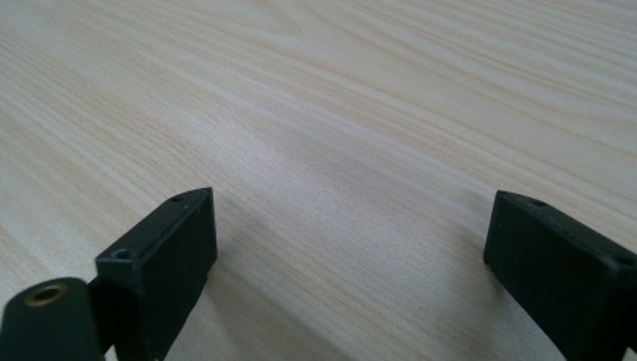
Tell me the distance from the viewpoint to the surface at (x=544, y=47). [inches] 5.8in
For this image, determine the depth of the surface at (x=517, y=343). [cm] 9.1cm
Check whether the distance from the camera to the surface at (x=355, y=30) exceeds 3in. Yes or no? yes
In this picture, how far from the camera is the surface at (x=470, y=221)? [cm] 10.8cm
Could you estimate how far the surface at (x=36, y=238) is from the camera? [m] 0.105m
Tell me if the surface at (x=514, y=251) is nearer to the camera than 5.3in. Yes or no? yes
